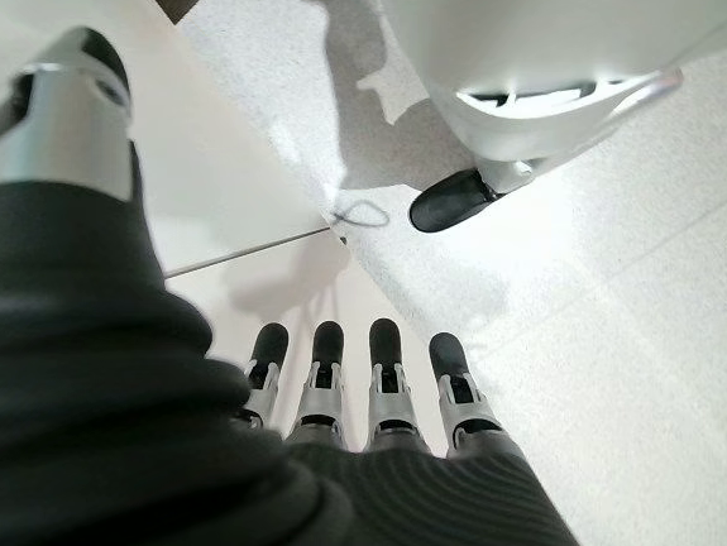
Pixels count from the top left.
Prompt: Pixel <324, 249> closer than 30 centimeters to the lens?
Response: No

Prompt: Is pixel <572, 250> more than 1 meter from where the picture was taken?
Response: No

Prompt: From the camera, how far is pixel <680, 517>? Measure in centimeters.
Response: It's roughly 61.1 centimeters from the lens.

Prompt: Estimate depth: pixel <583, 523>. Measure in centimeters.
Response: Close to 62.2 centimeters.

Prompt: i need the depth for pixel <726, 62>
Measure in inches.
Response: Roughly 19.8 inches.

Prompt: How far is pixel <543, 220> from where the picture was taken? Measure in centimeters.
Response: I'd say 55.0 centimeters.

